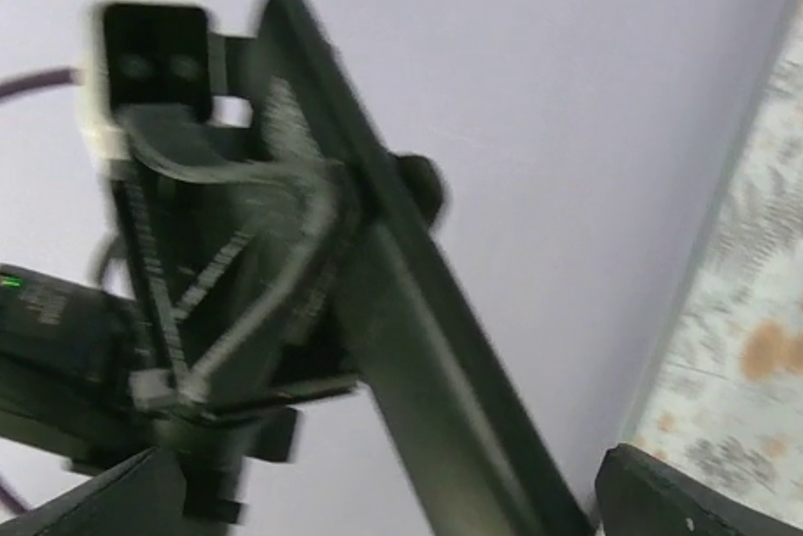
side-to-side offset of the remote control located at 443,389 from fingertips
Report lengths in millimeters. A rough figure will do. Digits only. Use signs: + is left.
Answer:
-10
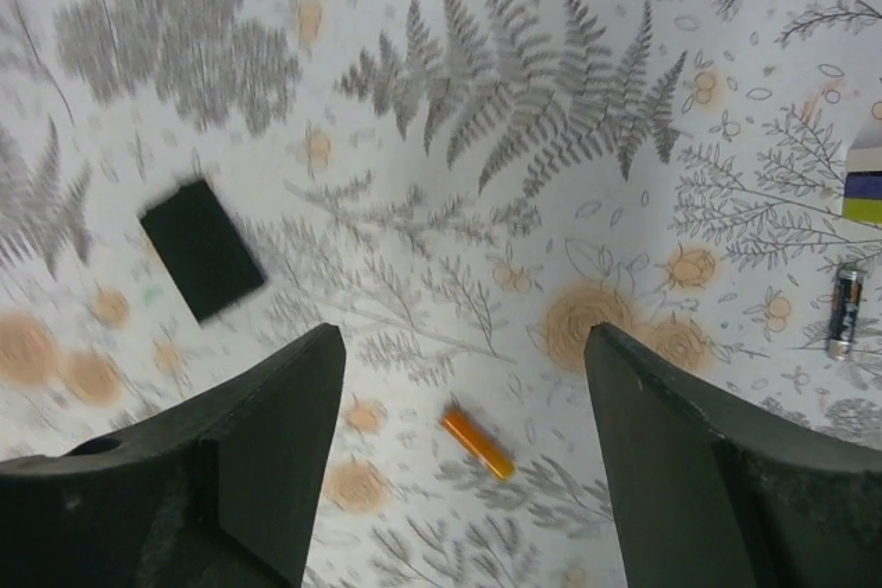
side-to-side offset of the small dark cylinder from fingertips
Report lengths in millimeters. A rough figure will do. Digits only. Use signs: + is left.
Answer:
-171
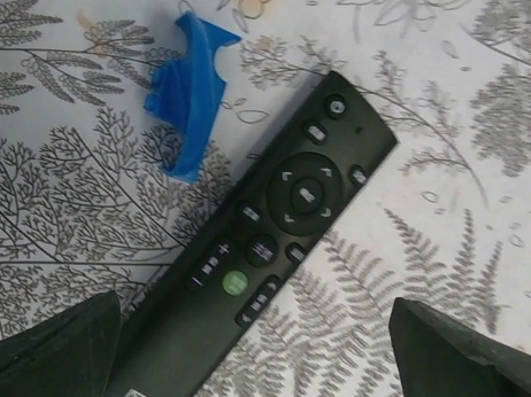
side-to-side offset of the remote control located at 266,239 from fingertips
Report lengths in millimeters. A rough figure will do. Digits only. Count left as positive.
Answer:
-4
